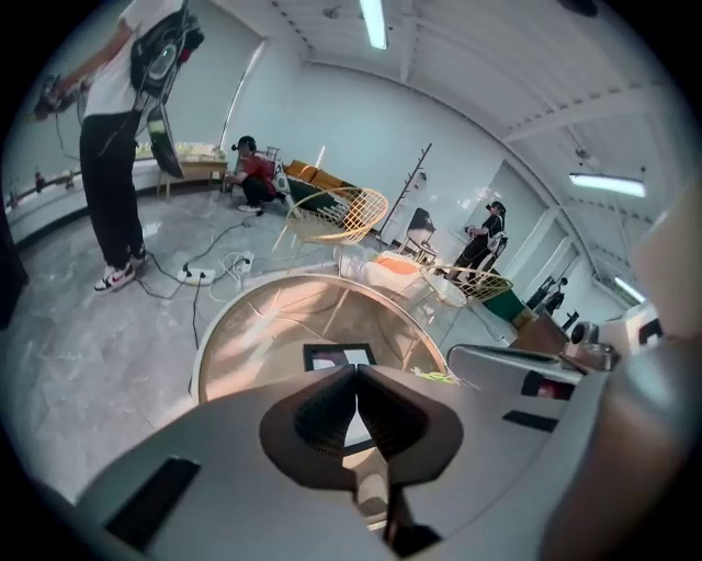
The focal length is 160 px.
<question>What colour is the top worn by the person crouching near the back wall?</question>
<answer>The crouching person's top is red.</answer>
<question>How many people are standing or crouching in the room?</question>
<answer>Three people</answer>
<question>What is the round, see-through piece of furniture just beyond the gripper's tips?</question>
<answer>A glass-topped table</answer>
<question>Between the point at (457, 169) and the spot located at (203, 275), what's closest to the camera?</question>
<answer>spot located at (203, 275)</answer>
